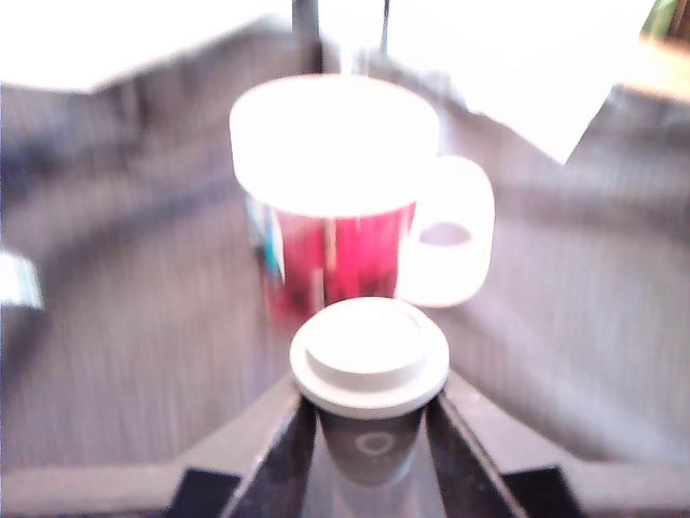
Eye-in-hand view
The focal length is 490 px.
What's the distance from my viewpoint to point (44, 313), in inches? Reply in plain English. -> The depth of point (44, 313) is 8.9 in.
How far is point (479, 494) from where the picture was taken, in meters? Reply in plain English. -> The estimated depth of point (479, 494) from the camera is 0.088 m.
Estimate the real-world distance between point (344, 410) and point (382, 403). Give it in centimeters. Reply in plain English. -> Between point (344, 410) and point (382, 403), the distance is 0.7 cm.
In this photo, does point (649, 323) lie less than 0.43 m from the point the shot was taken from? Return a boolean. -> true
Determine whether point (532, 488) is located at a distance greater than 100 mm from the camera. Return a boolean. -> false
